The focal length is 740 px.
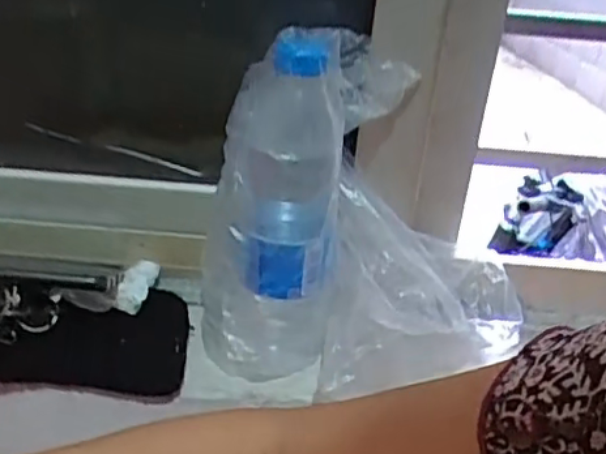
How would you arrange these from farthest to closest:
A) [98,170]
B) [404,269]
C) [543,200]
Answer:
1. [543,200]
2. [98,170]
3. [404,269]

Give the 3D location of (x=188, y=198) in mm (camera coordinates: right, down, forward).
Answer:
(-85, -21, 543)

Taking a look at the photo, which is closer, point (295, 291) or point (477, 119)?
point (295, 291)

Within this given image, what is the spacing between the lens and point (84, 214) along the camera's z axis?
1.784ft

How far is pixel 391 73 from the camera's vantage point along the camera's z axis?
47.6 centimetres

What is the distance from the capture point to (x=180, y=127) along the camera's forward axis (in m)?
0.97

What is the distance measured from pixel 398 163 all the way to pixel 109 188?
0.22m

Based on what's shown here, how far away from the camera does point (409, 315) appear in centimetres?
47.3

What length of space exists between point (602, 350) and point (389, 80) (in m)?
0.25

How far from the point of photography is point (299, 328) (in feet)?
1.64

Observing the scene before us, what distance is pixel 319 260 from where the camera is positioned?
1.549ft

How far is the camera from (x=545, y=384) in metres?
0.29

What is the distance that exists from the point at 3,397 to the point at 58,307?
70 mm

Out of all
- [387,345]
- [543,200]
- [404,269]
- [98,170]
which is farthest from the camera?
[543,200]

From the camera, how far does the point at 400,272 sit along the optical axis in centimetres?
49.6

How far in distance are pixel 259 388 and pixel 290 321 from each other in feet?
0.16

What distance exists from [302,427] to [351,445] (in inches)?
1.50

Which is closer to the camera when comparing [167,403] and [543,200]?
[167,403]

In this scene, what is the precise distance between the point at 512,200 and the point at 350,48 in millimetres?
1063

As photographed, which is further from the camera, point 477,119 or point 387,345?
point 477,119

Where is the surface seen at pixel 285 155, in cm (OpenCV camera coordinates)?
(-1.1, -4.3, 44.5)

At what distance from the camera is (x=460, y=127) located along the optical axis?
53.2 centimetres

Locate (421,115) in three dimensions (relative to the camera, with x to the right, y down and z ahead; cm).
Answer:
(8.1, -7.7, 50.8)
